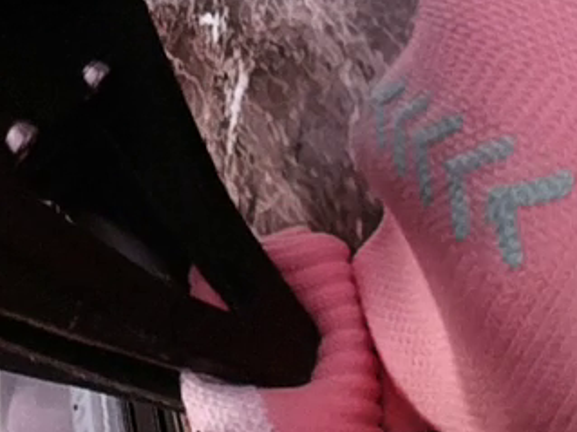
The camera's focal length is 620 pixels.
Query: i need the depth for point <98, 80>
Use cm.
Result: about 9.6 cm
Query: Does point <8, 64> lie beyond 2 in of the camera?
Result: yes
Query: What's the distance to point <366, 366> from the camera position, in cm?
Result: about 9.9 cm
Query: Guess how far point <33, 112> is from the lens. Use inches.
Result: about 3.2 in
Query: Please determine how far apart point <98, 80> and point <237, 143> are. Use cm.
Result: about 8.8 cm
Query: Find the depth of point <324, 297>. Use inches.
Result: about 4.3 in
